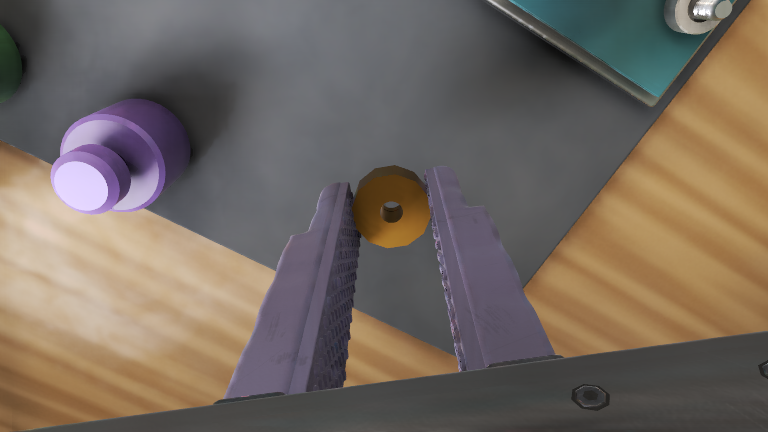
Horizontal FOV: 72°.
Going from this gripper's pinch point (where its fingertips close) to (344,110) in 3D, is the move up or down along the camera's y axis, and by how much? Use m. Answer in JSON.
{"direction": "up", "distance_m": 0.045}

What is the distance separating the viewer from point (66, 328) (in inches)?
12.34

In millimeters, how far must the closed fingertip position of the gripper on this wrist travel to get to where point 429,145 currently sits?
59

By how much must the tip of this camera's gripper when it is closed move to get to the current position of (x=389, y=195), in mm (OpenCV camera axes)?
(-1, -2, -15)

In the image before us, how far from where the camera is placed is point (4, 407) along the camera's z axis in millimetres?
338

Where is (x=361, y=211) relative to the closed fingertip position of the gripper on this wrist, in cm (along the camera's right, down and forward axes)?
(-1.1, 0.3, -1.2)

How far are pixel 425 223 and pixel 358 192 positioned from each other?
0.092 feet

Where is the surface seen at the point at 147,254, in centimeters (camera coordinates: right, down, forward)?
(-13.2, 2.2, 29.3)

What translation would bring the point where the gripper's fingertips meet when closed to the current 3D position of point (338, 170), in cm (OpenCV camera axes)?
(-2.6, -1.7, 5.3)

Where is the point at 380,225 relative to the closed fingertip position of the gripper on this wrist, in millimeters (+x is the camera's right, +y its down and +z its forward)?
(-4, 9, -10)

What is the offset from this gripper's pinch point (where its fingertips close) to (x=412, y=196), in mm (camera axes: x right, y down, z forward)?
(7, -2, -14)

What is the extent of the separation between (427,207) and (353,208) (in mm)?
28

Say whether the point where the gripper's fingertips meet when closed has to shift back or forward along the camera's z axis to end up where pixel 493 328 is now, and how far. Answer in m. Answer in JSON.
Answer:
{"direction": "back", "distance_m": 0.106}

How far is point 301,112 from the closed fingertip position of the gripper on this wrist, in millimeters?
74

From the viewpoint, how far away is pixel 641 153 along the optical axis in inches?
10.64

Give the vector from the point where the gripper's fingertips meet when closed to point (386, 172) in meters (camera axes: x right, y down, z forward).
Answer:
(-0.002, -0.011, -0.014)

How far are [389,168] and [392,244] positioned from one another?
1.15 inches

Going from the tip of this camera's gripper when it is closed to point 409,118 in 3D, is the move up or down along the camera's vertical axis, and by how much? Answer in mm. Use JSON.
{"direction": "up", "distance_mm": 41}

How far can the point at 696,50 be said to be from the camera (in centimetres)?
22.7

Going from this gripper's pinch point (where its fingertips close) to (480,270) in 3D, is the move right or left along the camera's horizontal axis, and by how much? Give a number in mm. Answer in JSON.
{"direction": "right", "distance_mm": 20}
